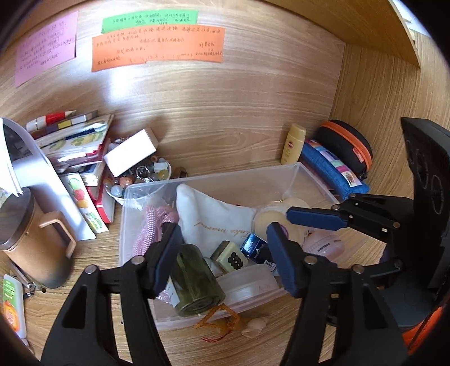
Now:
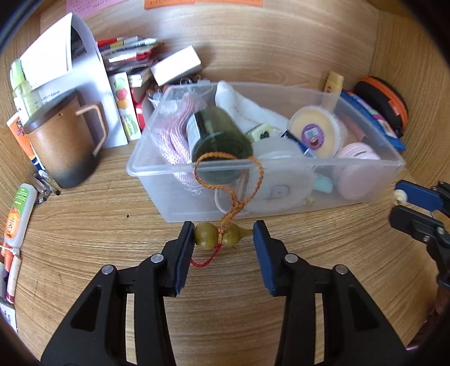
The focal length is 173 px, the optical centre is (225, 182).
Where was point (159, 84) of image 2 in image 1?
[115, 175]
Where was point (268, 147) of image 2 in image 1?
[236, 282]
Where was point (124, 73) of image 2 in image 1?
[76, 173]
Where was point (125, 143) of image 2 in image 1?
[93, 236]
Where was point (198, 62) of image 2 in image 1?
[153, 150]
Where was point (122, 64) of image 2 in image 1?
[73, 163]
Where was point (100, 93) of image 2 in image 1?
[56, 194]
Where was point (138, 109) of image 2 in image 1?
[99, 205]
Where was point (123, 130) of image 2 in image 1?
[89, 226]
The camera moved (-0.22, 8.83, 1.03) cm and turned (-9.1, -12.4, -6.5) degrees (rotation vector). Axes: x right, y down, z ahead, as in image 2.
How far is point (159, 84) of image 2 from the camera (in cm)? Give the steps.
Match in image 1: (115, 175)
Lens distortion: too large to triangulate
Depth by eye ≈ 21.5 cm
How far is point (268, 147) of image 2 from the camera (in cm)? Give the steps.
Match in image 1: (236, 282)
Lens distortion: too large to triangulate
Depth by eye ≈ 12.1 cm
